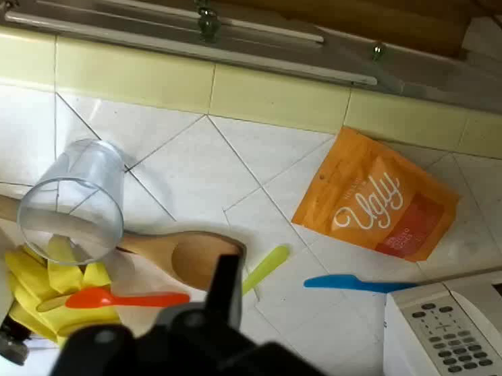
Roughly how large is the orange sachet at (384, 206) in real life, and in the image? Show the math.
Real size ≈ 17.6 cm
Edges: (316, 172), (442, 235)
Size in the image = √((442 − 316)² + (235 − 172)²) = 141 px
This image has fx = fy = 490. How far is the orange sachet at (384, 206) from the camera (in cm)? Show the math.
Distance = focal length × real size ÷ size in the image = 490 × 17.6 ÷ 141 = 61.2 cm
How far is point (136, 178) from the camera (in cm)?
56.0
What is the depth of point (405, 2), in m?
1.387
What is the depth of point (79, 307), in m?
0.561
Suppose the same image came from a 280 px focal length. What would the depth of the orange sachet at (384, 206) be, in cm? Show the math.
Distance = focal length × real size ÷ size in the image = 280 × 17.6 ÷ 141 = 35.0 cm
